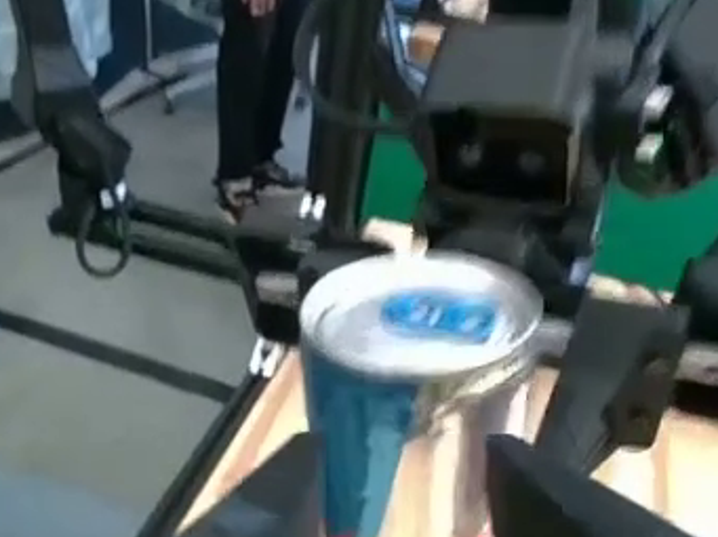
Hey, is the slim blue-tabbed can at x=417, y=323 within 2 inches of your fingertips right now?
Yes
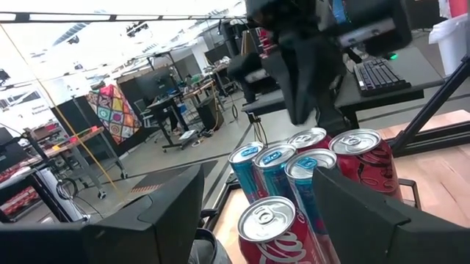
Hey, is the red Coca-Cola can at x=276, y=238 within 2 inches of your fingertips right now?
No
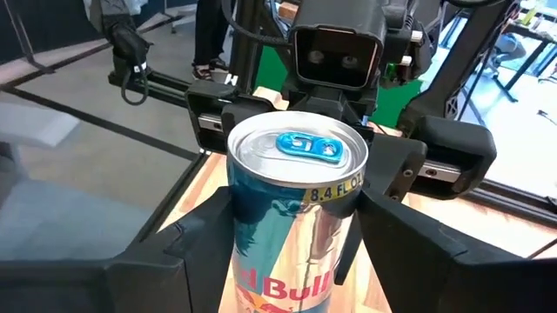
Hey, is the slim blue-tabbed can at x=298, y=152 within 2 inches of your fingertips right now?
Yes
